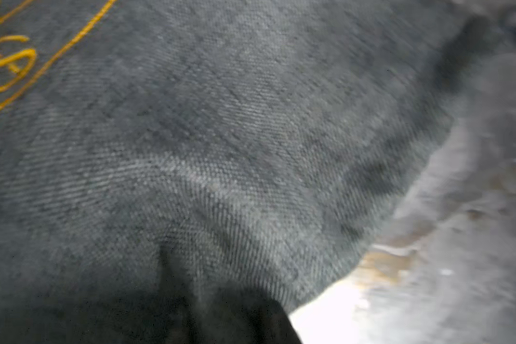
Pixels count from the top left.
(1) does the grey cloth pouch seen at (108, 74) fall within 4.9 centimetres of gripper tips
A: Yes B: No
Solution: B
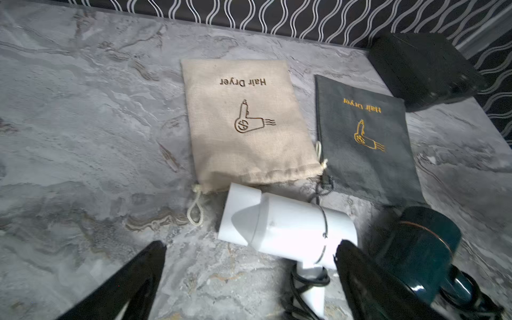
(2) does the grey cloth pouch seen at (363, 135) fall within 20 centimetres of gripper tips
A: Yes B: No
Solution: B
